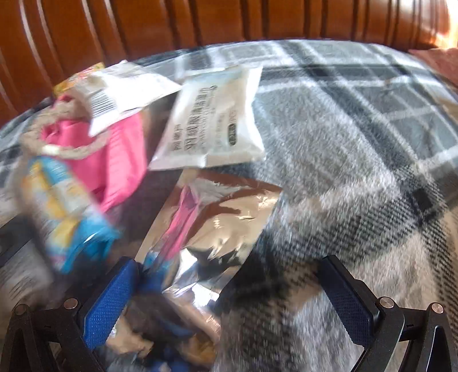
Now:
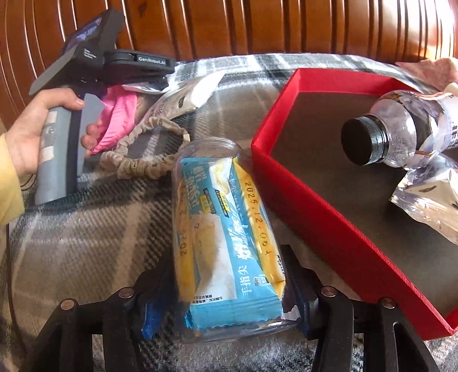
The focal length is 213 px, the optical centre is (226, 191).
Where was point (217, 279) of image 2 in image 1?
out of view
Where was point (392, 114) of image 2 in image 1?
out of view
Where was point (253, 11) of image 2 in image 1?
out of view
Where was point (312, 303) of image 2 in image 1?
on the gripper
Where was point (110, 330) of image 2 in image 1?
on the gripper
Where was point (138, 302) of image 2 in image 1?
on the gripper
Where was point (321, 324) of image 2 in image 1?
on the gripper
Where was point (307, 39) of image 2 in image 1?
[327, 23]
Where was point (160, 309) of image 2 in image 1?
on the gripper
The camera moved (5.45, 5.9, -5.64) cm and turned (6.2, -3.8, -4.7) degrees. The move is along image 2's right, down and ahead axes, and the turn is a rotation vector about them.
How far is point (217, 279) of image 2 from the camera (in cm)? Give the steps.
Match in image 1: out of view, so can't triangulate
Depth ≈ 6.1 cm
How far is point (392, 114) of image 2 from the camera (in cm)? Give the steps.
Match in image 1: out of view, so can't triangulate
Depth ≈ 9.2 cm
